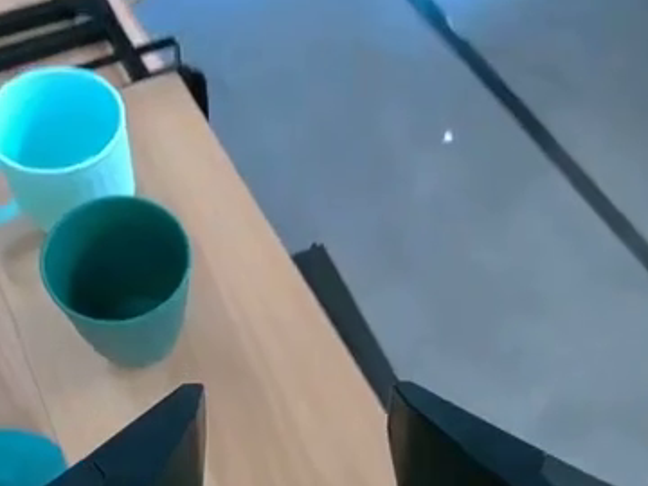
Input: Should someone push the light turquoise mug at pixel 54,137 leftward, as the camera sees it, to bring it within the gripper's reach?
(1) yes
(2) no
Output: 2
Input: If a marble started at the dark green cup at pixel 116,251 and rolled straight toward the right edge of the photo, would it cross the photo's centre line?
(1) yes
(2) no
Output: 1
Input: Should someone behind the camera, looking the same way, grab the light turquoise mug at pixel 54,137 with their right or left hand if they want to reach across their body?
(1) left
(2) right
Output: 2
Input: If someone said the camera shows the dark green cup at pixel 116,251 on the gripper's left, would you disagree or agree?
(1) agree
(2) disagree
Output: 1
